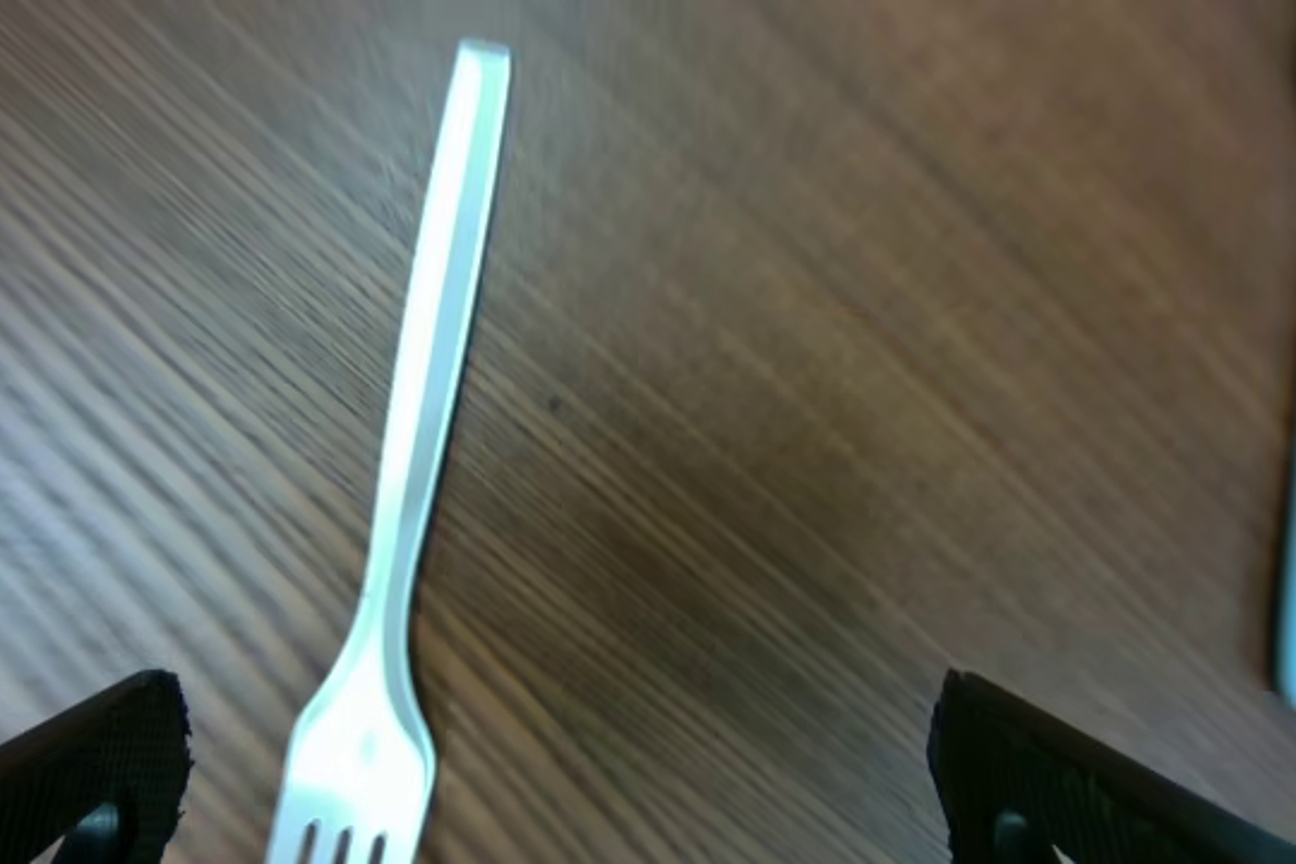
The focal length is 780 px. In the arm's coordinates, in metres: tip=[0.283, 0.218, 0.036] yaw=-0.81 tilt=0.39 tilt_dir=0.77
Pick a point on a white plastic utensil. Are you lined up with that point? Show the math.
White plastic utensil: pixel (356, 790)
Where the gripper would land: (558, 601)
Offset right in the picture ~ -0.037 m
Offset up in the picture ~ -0.036 m
Picture right, in the arm's axes = (cos(yaw), sin(yaw)) = (cos(-0.81), sin(-0.81)) = (0.689, -0.724)
Picture up, in the arm's axes = (-sin(yaw), cos(yaw)) = (0.724, 0.689)
Move = offset right * picture right + offset up * picture up = -0.037 * (0.689, -0.724) + (-0.036) * (0.724, 0.689) = (-0.052, 0.002) m
New position = tip + move = (0.283, 0.218) + (-0.052, 0.002) = (0.231, 0.220) m
Length of the move = sqrt((-0.052)**2 + 0.002**2) = 0.052 m
Lined up (within 0.02 m)? 0.052 >= 0.02, so no
